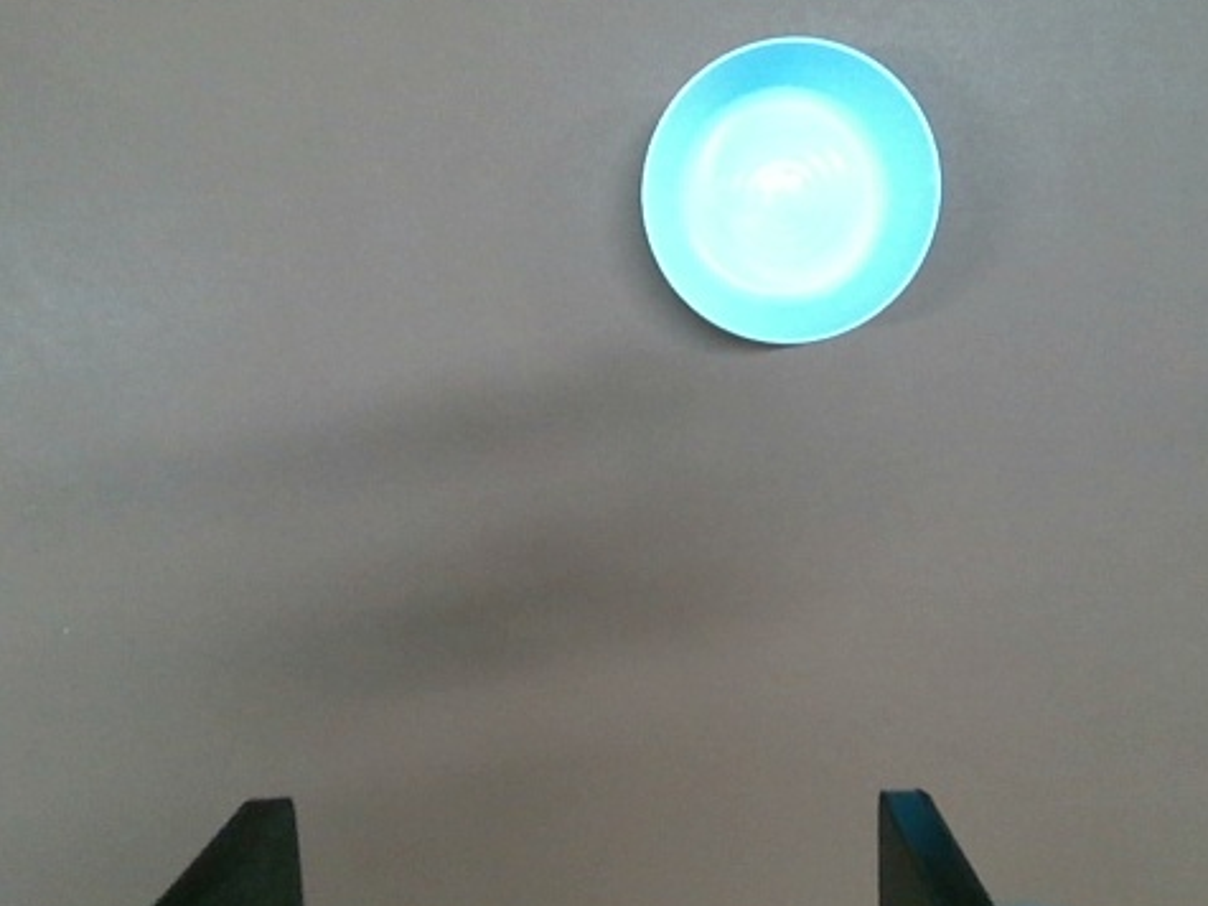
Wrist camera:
width of the light blue bowl in scene = 123 millimeters
